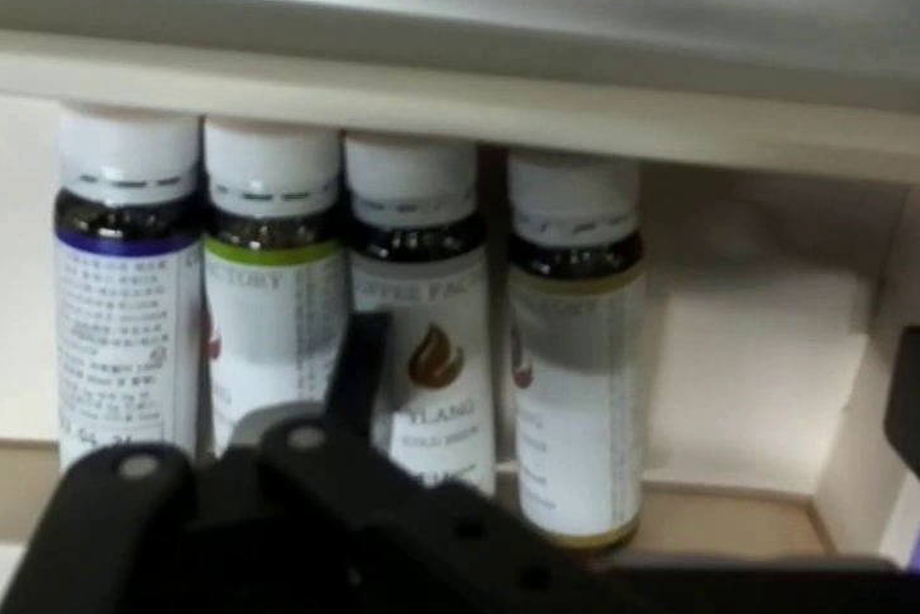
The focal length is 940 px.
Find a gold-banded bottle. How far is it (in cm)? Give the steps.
Position in the image: (579, 398)
Edge pixels: (506, 351), (642, 351)
Apparent span = 642 − 506 = 136 px
True span ≈ 2.4 cm
Distance = focal length × true span / apparent span = 940 × 2.4 / 136 = 16.6 cm
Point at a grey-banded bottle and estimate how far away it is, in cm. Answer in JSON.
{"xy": [433, 333], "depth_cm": 16.1}
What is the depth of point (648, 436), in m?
0.189
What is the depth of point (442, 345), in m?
0.162
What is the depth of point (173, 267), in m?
0.159
